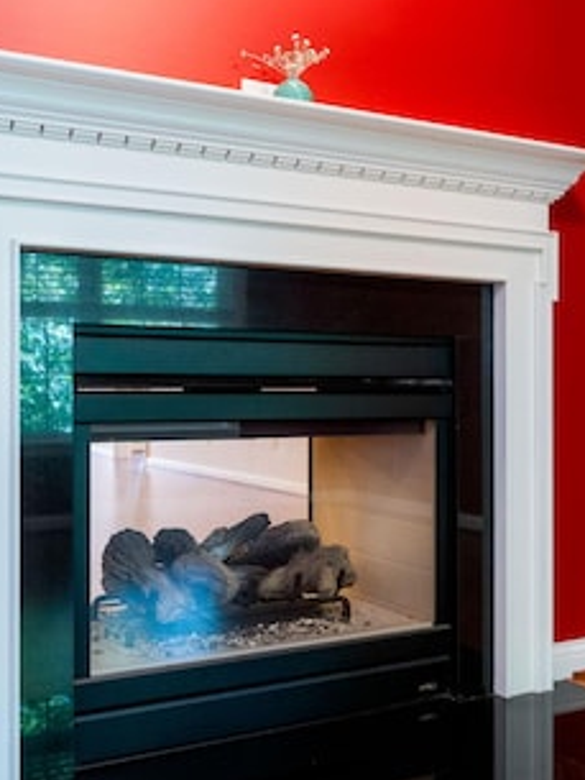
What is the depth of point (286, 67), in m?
2.057
